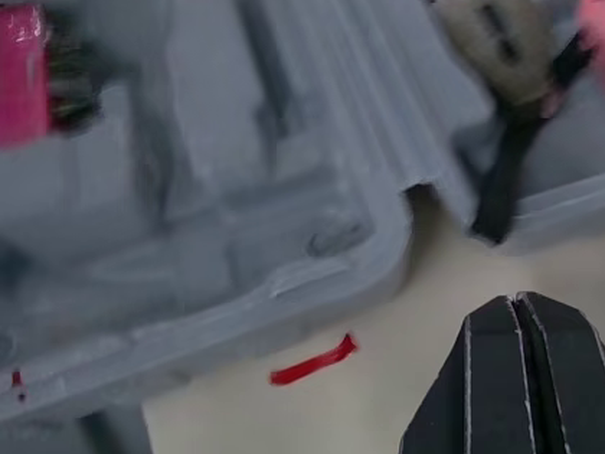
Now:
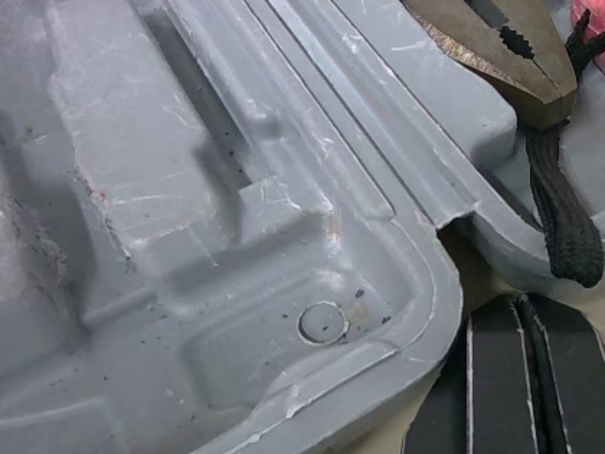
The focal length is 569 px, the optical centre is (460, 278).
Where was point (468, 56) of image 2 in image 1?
moved
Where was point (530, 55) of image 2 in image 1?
moved
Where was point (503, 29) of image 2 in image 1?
moved
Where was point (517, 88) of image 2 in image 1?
moved
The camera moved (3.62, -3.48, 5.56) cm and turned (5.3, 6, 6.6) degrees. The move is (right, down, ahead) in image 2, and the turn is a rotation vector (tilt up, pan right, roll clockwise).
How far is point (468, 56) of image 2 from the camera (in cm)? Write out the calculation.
Match in image 1: it moved, so can't triangulate
Estimated depth ~ 9.8 cm
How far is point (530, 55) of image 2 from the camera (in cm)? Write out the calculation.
Match in image 1: it moved, so can't triangulate
Estimated depth ~ 9.8 cm
